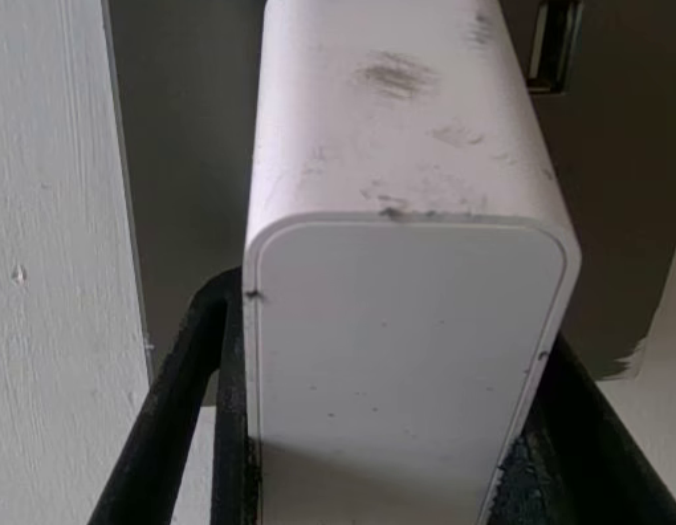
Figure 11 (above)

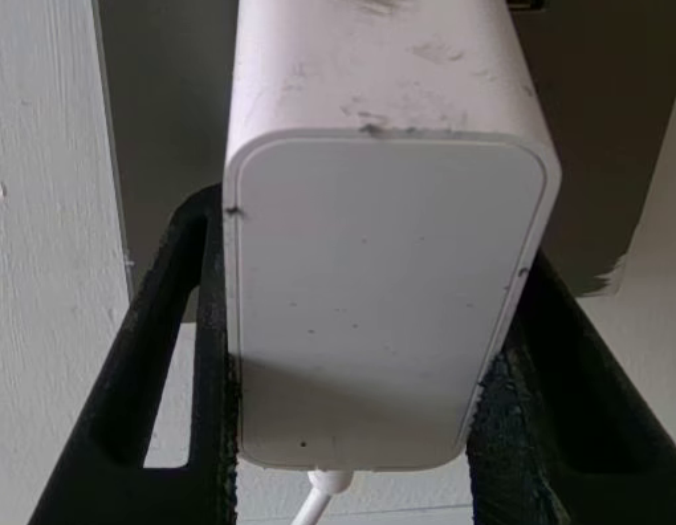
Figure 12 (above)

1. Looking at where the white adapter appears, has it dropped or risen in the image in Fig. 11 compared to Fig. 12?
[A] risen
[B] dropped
B
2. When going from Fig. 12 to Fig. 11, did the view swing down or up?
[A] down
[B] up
B
